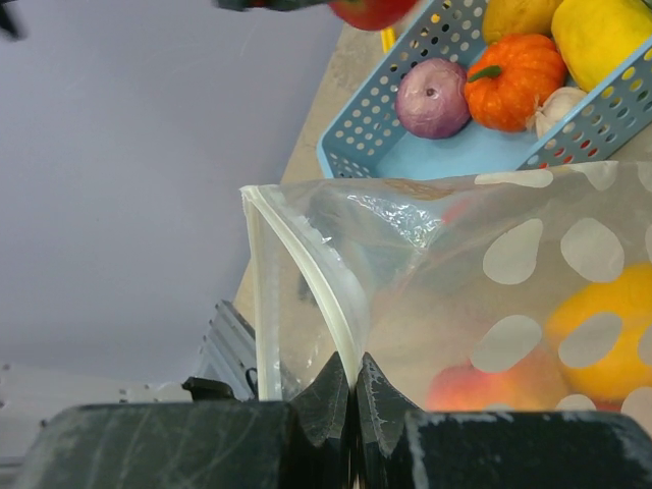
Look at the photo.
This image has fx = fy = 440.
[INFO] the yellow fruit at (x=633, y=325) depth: 7.6 inches
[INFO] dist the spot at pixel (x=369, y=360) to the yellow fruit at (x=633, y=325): 5.7 inches
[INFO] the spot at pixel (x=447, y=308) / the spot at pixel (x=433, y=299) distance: 0.4 inches
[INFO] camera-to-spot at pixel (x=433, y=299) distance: 6.3 inches
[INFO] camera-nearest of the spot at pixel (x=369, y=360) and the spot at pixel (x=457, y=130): the spot at pixel (x=369, y=360)
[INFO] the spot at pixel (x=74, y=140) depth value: 22.9 inches
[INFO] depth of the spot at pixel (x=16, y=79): 21.1 inches
